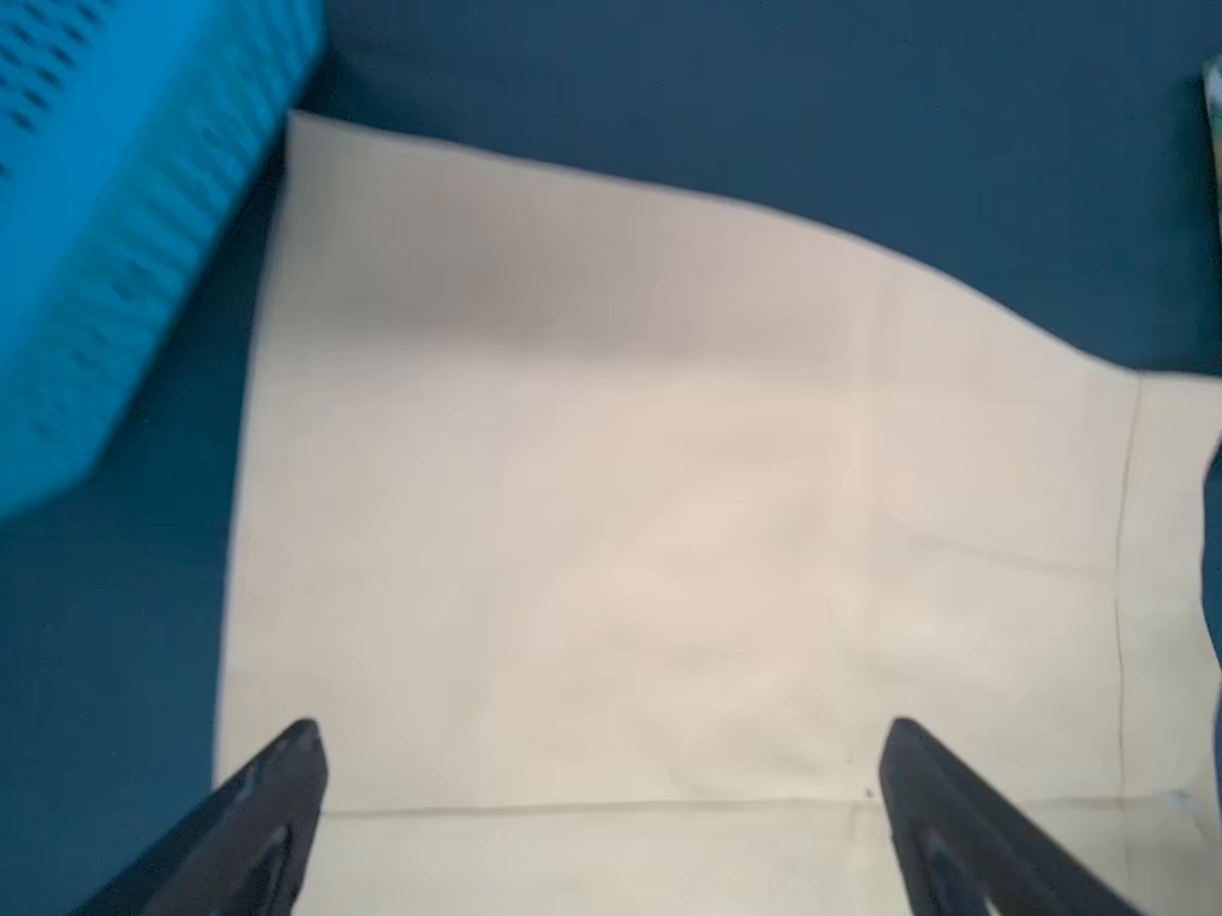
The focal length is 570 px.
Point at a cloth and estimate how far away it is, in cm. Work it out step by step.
Location: (679, 497)
Edge pixels: (233, 536), (1200, 542)
Apparent span = √((1200 - 233)² + (542 - 536)²) = 967 px
Physical span ≈ 40.6 cm
Depth = focal length × physical span / apparent span = 570 × 40.6 / 967 = 23.9 cm
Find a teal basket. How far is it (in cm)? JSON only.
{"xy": [142, 90], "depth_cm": 12.0}
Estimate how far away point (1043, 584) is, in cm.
24.3
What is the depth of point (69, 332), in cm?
14.6
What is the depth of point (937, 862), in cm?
8.2
